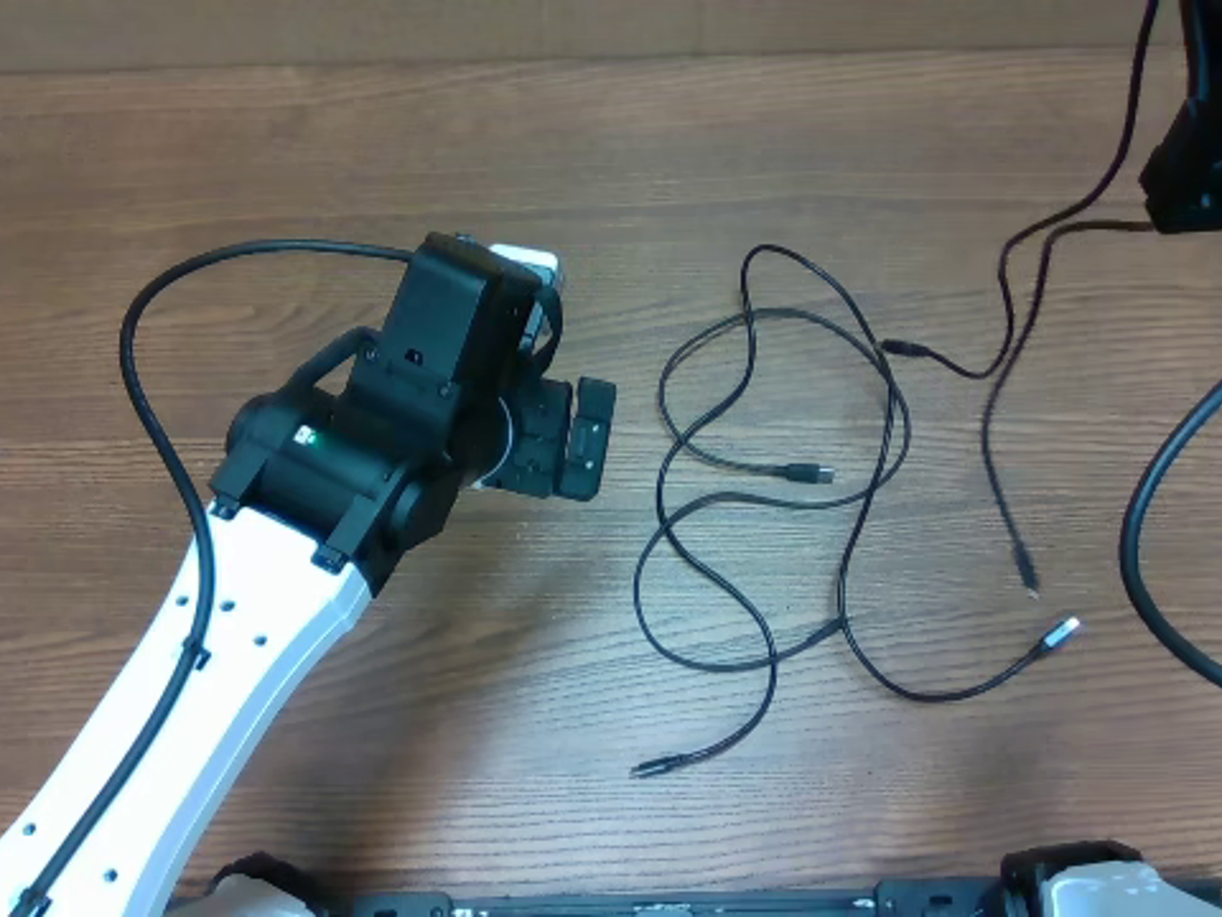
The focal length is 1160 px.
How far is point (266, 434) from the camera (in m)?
0.46
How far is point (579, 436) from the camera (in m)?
0.64
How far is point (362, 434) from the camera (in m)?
0.46
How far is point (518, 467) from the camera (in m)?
0.63
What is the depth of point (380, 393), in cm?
50.9
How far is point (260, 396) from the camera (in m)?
0.48
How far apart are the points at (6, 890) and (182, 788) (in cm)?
6.3
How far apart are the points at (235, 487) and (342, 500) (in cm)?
4.2
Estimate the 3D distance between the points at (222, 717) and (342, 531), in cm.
8.0
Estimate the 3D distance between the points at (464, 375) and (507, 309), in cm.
3.5
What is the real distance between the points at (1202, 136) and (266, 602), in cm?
36.4
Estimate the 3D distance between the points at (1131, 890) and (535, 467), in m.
0.39
